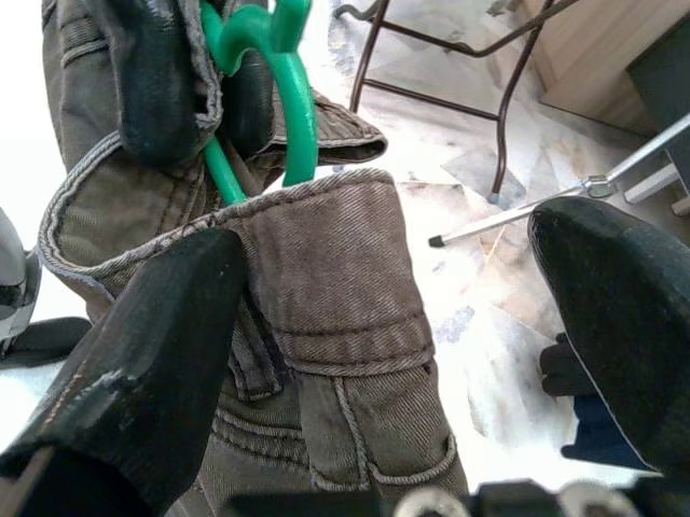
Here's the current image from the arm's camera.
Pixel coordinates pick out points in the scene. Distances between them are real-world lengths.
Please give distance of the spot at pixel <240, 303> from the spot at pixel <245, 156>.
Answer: Best guess: 4.7 centimetres.
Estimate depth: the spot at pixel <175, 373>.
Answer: Somewhere near 6.1 centimetres.
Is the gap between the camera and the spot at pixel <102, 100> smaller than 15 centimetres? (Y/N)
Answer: Y
